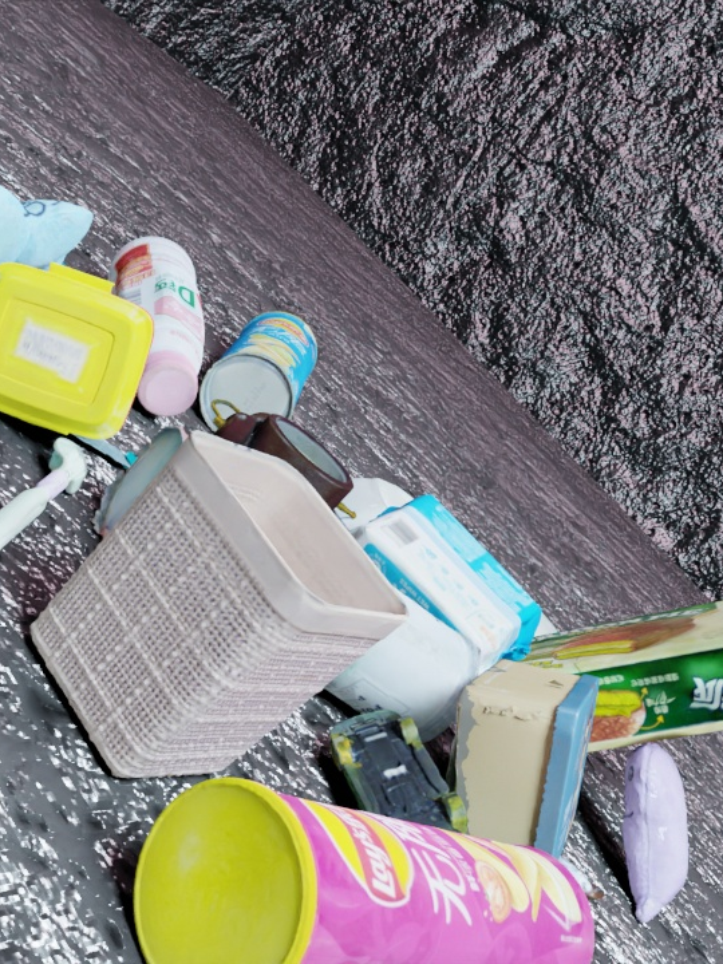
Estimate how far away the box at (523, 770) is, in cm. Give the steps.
Opposite edges: (534, 665), (501, 841)
True size across the line of sight ≈ 9.3 cm
Size in pixels = √((534 − 501)² + (841 − 665)²) = 179 px
Focal length ≈ 1230 px
Depth = focal length × true size ÷ size in pixels = 1230 × 9.3 ÷ 179 = 63.9 cm
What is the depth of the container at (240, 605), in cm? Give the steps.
Opposite edges: (76, 715), (329, 505)
True size across the line of sight ≈ 13.1 cm
Size in pixels = √((329 − 76)² + (715 − 505)²) = 329 px
Depth = focal length × true size ÷ size in pixels = 1230 × 13.1 ÷ 329 = 49.0 cm
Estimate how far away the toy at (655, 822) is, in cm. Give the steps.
Opposite edges: (649, 742), (658, 913)
True size across the line of sight ≈ 11.0 cm
Size in pixels = √((658 − 649)² + (913 − 742)²) = 171 px
Depth = focal length × true size ÷ size in pixels = 1230 × 11.0 ÷ 171 = 79.1 cm
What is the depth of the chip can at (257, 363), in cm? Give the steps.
Opposite edges: (206, 370), (313, 370)
True size across the line of sight ≈ 8.5 cm
Size in pixels = 313 − 206 = 107 px
Depth = focal length × true size ÷ size in pixels = 1230 × 8.5 ÷ 107 = 97.7 cm
